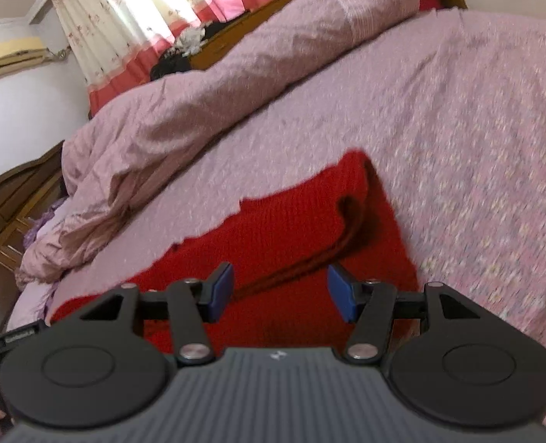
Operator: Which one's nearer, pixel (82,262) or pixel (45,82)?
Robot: pixel (82,262)
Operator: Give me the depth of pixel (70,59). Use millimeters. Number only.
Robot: 2053
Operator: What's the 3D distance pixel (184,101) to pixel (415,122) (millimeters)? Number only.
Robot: 535
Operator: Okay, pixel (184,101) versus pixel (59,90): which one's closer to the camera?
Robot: pixel (184,101)
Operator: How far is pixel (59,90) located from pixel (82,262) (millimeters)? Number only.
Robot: 2215
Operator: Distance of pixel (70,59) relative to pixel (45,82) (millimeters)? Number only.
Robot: 532
